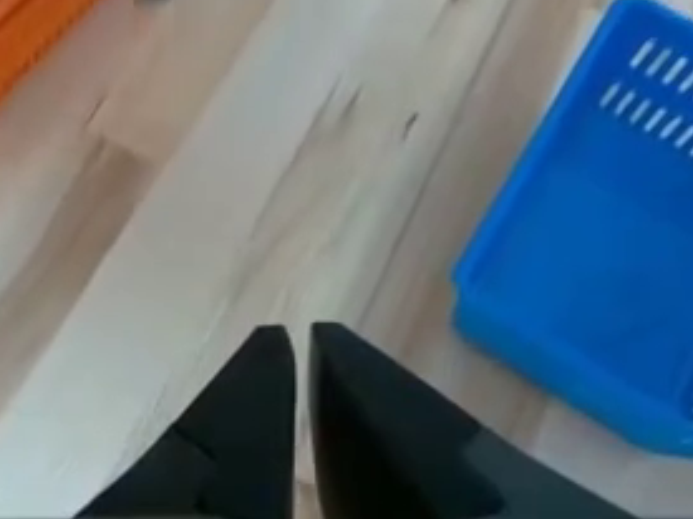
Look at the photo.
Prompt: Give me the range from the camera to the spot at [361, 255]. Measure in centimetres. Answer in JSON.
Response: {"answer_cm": 33.3}

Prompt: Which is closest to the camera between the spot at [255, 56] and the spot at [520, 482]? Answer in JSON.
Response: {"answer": "spot at [520, 482]"}

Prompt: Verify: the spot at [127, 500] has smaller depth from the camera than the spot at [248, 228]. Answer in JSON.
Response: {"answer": true}

